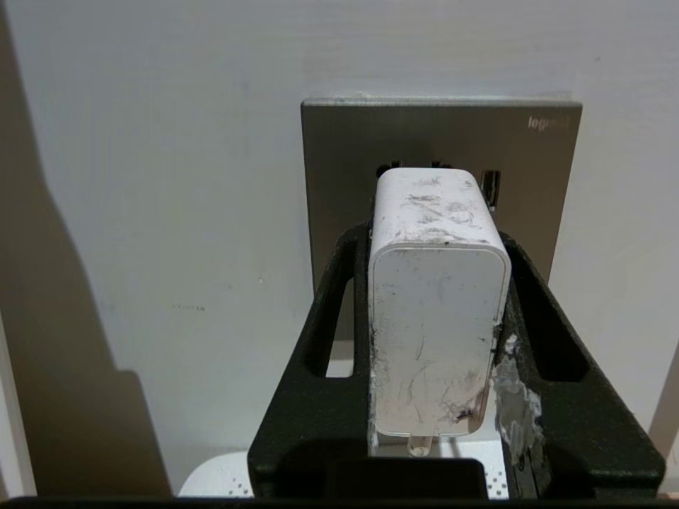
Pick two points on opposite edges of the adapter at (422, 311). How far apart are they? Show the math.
Real span ~ 2.9 cm
Opposite edges: (368, 311), (503, 311)
Apparent span = 503 - 368 = 135 px
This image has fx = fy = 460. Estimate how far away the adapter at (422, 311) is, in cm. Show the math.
Distance = focal length * real span / apparent span = 460 * 2.9 / 135 = 9.9 cm
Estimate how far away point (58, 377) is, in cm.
20.6
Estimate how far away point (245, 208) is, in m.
0.17
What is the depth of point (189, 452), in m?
0.23
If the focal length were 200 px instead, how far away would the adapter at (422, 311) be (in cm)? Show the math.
Distance = focal length * real span / apparent span = 200 * 2.9 / 135 = 4.3 cm
